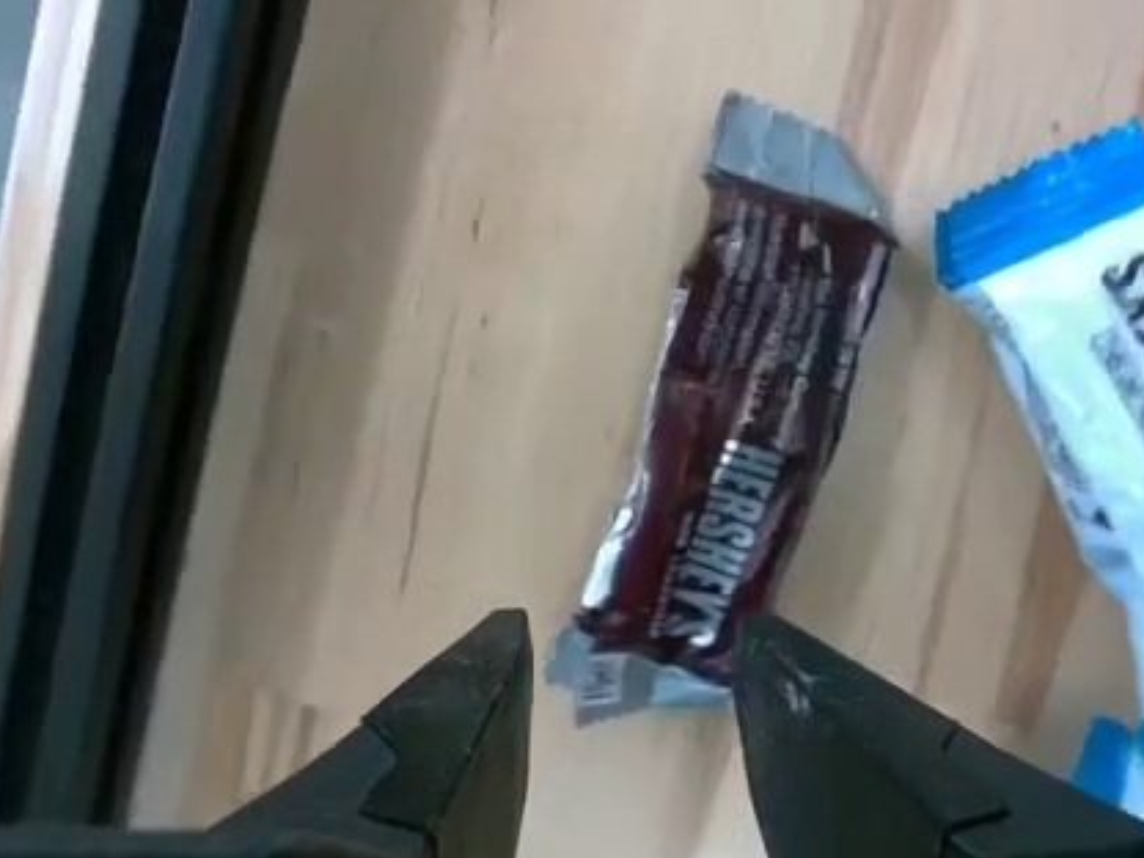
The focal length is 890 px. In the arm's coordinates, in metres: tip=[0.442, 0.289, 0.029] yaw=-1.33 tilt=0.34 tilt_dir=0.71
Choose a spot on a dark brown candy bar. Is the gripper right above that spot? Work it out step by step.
Dark brown candy bar: at (785, 273)
Spot straight below the gripper: (653, 629)
Offset right in the image: about 0.018 m
Offset up in the image: about 0.050 m
Image right, in the arm's axes = (cos(yaw), sin(yaw)) = (cos(-1.33), sin(-1.33)) = (0.238, -0.971)
Image up, in the arm's axes = (-sin(yaw), cos(yaw)) = (0.971, 0.238)
Move = offset right * image right + offset up * image up = 0.018 * (0.238, -0.971) + 0.050 * (0.971, 0.238) = (0.053, -0.006) m
New position = tip + move = (0.442, 0.289) + (0.053, -0.006) = (0.495, 0.283) m
Length of the move = sqrt(0.053^2 + (-0.006)^2) = 0.053 m
Lined up (within 0.02 m)? 0.053 >= 0.02, so no
